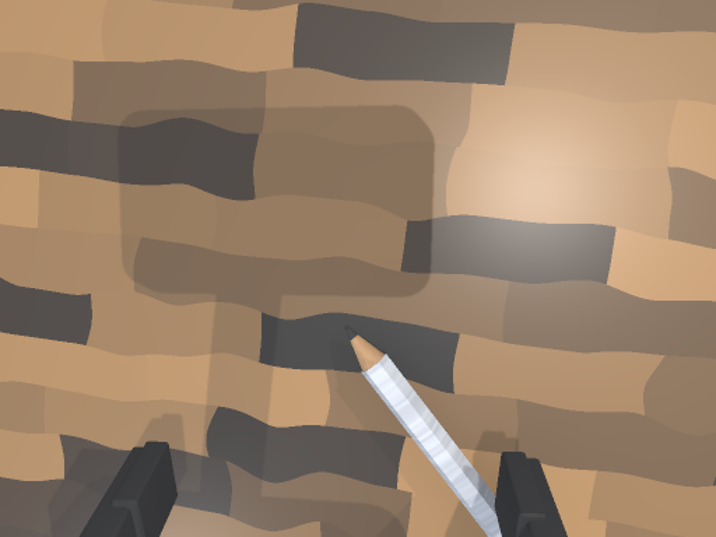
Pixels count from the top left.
**Question:** Is the point at <90, 87> less than 6 centimeters from the camera?
**Answer:** No

**Question:** Depth reading at the pencil at <427, 434>? Round it.
**Answer:** Around 13 centimeters

**Question:** From the camera, how far is the point at <265, 238>? Round it.
**Answer:** Around 14 centimeters

**Question:** How far away from the viewer does the point at <657, 256> sit? Round it.
**Answer:** Around 13 centimeters

**Question:** What's the distance from my viewpoint to the point at <224, 258>? Round it.
**Answer:** Around 14 centimeters

**Question:** Estimate how far from the lens the point at <351, 183> is. Round it.
**Answer:** Around 13 centimeters

**Question:** Camera-to-point at <161, 383> range? Round it.
**Answer:** Around 15 centimeters

